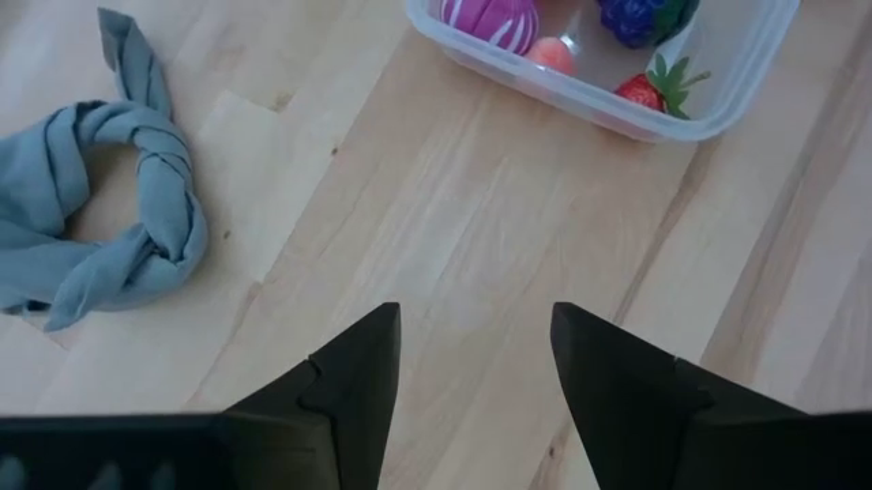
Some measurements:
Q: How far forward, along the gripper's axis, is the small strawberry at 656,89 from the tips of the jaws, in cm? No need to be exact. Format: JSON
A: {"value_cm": 14}
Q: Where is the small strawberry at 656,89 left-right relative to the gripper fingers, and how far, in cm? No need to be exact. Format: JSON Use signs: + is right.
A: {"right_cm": 10}
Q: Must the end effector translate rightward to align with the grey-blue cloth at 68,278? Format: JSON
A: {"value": false}
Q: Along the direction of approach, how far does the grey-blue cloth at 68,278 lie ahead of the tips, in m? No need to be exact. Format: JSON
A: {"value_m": 0.11}
